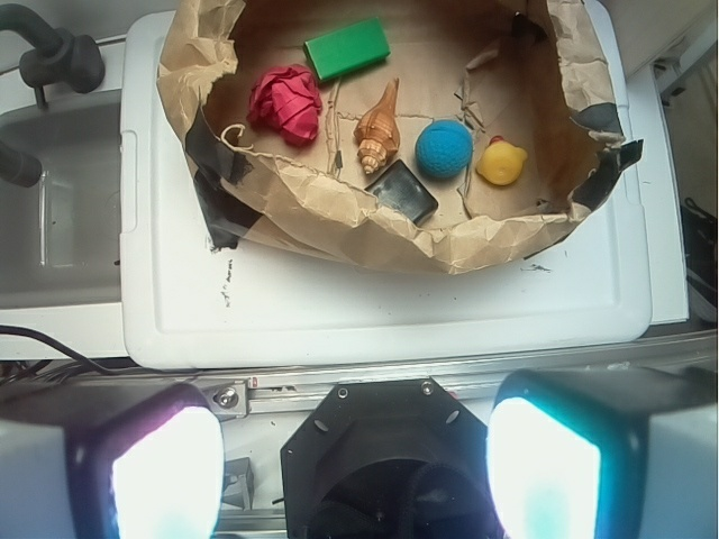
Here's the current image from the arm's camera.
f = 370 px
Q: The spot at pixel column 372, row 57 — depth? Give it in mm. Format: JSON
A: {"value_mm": 279}
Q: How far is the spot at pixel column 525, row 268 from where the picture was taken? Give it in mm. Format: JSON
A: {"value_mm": 281}
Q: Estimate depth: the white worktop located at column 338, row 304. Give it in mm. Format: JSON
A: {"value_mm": 283}
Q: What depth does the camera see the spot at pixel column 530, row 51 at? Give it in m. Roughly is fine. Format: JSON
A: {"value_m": 0.28}
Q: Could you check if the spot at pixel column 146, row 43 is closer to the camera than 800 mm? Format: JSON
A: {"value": true}
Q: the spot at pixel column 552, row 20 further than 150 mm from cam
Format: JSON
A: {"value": true}
